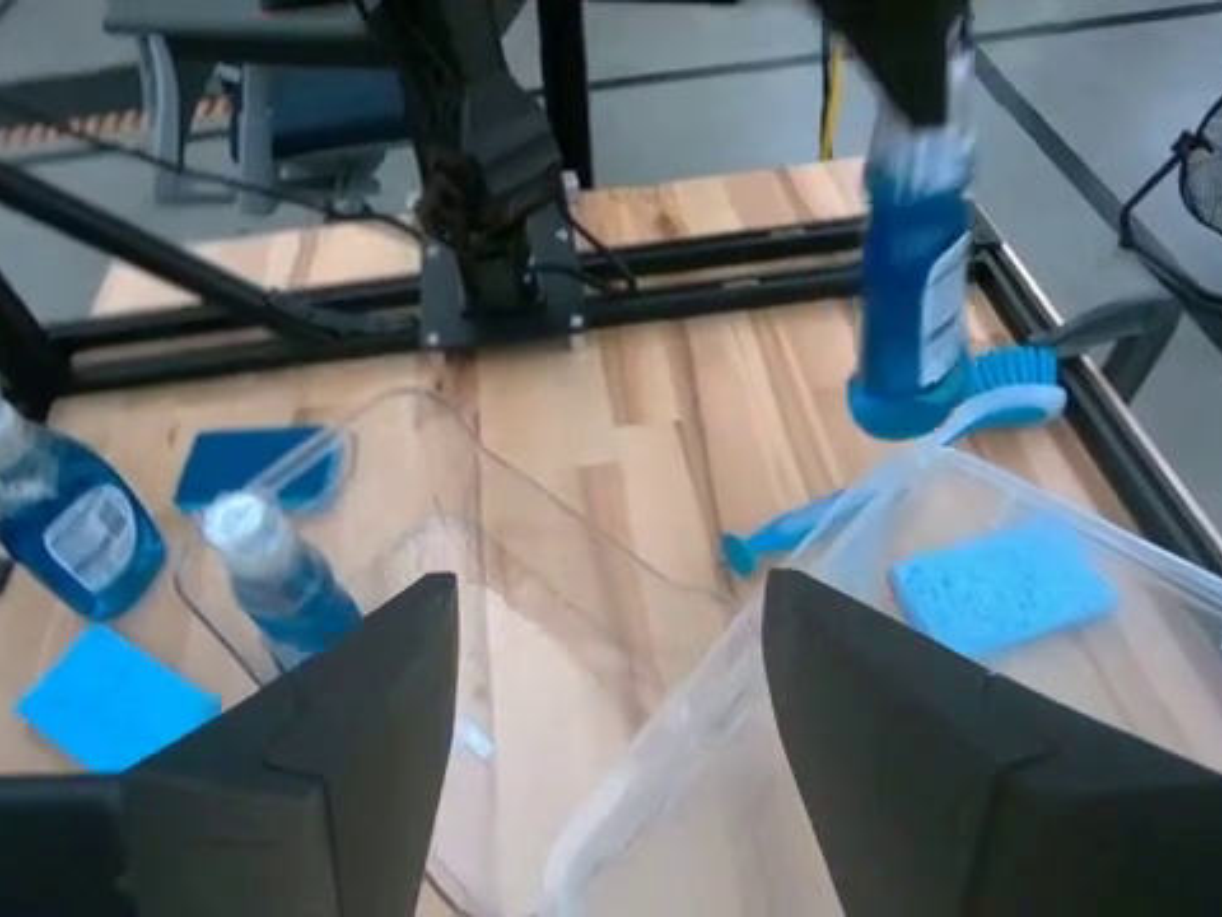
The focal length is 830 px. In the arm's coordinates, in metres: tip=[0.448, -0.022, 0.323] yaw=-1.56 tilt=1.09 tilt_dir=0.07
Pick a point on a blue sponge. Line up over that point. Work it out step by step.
Blue sponge: pixel (996, 589)
Spot straight below the gripper: below the picture
Error right in the picture ≈ 0.209 m
Error up in the picture ≈ 0.191 m
Picture right, in the arm's axes = (cos(yaw), sin(yaw)) = (cos(-1.56), sin(-1.56)) = (0.011, -1.000)
Picture up, in the arm's axes = (-sin(yaw), cos(yaw)) = (1.000, 0.011)
Move = error right · picture right + error up · picture up = 0.209 · (0.011, -1.000) + 0.191 · (1.000, 0.011) = (0.193, -0.207) m
Goal = tip + move = (0.448, -0.022) + (0.193, -0.207) = (0.641, -0.229) m
Length of the move = √(0.193² + (-0.207)²) = 0.283 m
Lined up already (within 0.02 m)? 0.283 ≥ 0.02, so no
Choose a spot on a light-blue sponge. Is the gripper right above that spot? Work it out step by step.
Light-blue sponge: pixel (108, 704)
Spot straight below the gripper: below the picture
Error right in the picture ≈ -0.287 m
Error up in the picture ≈ 0.146 m
Picture right, in the arm's axes = (cos(yaw), sin(yaw)) = (cos(-1.56), sin(-1.56)) = (0.011, -1.000)
Picture up, in the arm's axes = (-sin(yaw), cos(yaw)) = (1.000, 0.011)
Move = error right · picture right + error up · picture up = -0.287 · (0.011, -1.000) + 0.146 · (1.000, 0.011) = (0.143, 0.289) m
Goal = tip + move = (0.448, -0.022) + (0.143, 0.289) = (0.591, 0.267) m
Length of the move = √(0.143² + 0.289²) = 0.322 m
Lined up (within 0.02 m)? 0.322 ≥ 0.02, so no
